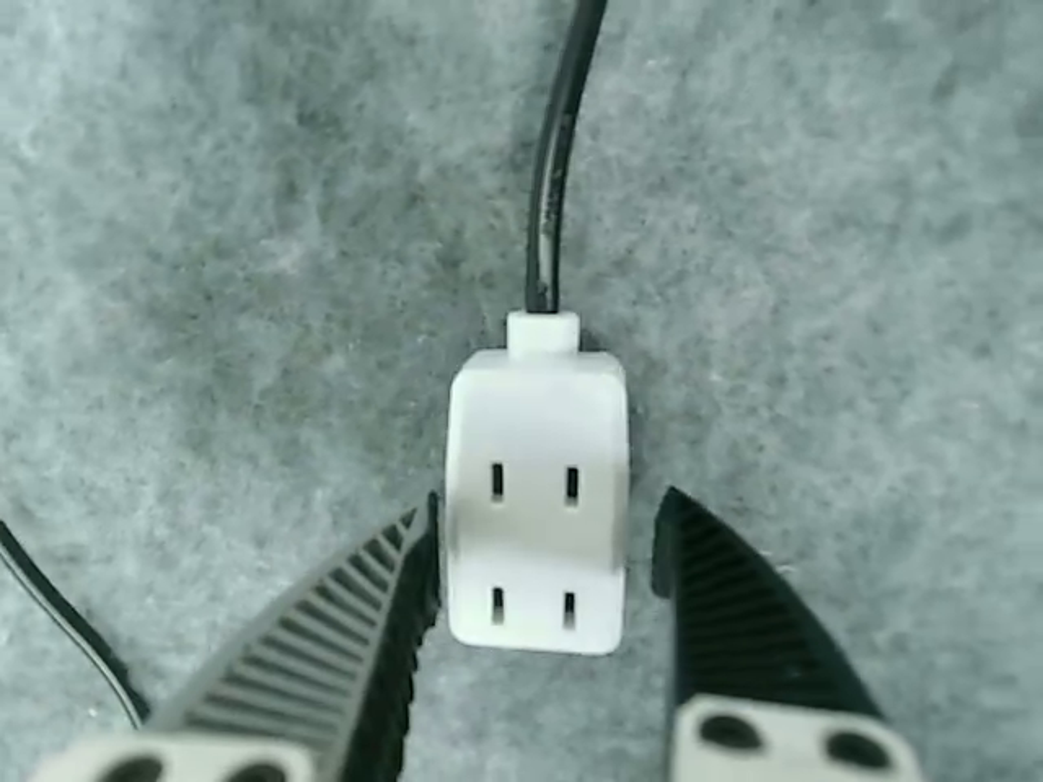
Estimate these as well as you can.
width of the white plug at (538,452) (centimeters): 2.8
object length the white plug at (538,452) (centimeters): 5.4
